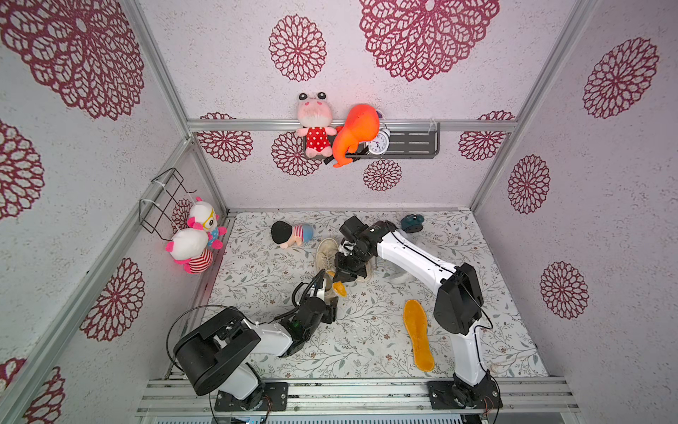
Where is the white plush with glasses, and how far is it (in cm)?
(202, 215), 95.4 cm
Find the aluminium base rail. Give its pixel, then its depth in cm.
(477, 395), 64.2 cm
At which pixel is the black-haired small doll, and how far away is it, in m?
(285, 235), 1.049 m
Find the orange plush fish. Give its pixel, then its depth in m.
(362, 124), 0.844 m
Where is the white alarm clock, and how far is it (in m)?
(378, 147), 0.919 m
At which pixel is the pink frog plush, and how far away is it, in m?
(315, 115), 0.838 m
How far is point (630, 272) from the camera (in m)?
0.61
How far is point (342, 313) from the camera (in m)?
0.92
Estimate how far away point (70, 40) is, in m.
0.55
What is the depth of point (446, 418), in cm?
72.7
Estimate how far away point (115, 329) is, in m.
0.67
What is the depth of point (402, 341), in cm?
86.0
